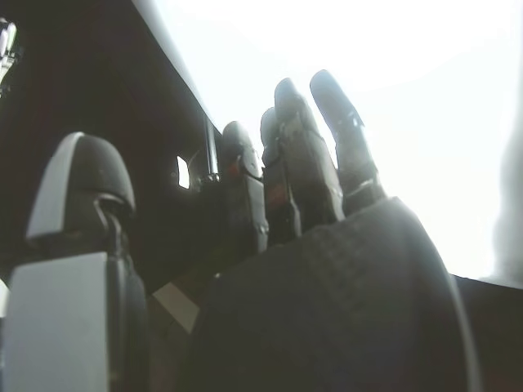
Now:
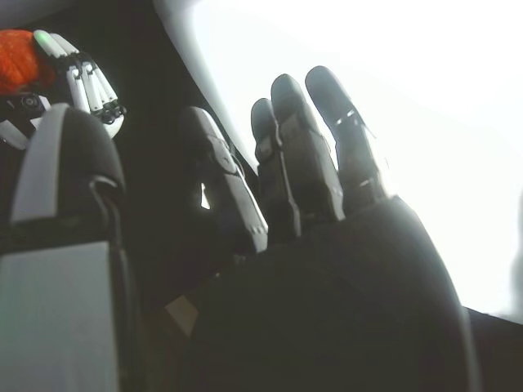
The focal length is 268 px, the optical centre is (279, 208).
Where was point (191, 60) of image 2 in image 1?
[160, 31]
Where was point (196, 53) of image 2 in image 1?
[165, 23]
